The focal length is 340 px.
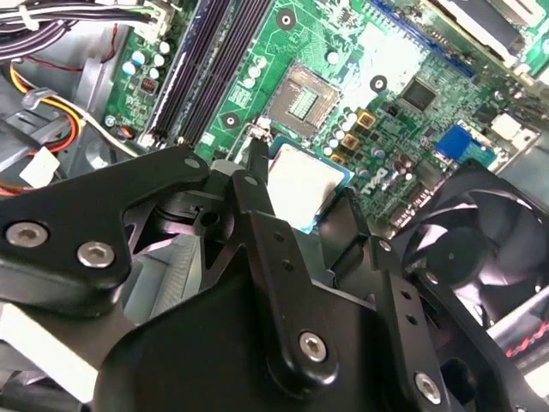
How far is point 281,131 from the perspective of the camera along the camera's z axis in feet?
0.813

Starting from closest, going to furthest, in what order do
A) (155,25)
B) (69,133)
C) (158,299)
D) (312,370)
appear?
(312,370)
(155,25)
(69,133)
(158,299)

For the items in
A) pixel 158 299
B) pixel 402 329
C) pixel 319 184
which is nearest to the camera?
pixel 402 329

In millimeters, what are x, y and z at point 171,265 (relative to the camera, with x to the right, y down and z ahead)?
(-94, 57, 312)

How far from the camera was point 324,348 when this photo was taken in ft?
0.212

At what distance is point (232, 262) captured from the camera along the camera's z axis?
0.302ft

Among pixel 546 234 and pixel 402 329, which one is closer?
pixel 402 329

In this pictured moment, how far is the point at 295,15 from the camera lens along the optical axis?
0.210 meters

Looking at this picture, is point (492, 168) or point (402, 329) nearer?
point (402, 329)

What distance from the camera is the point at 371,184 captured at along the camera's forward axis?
0.899 feet

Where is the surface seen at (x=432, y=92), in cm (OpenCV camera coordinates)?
(11.1, -7.8, 23.6)

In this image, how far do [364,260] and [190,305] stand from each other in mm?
67

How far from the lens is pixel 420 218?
0.746 feet

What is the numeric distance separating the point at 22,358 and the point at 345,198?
0.118 m

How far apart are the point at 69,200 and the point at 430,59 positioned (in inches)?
9.20

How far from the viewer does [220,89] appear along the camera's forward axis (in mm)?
227

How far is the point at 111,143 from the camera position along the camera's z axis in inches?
9.53

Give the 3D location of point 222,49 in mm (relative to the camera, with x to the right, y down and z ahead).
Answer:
(-33, -99, 216)

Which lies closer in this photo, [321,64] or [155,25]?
[155,25]

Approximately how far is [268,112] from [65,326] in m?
0.202

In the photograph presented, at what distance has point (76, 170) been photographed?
0.271 meters

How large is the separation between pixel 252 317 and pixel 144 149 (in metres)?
0.220

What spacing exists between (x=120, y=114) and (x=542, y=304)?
265 mm
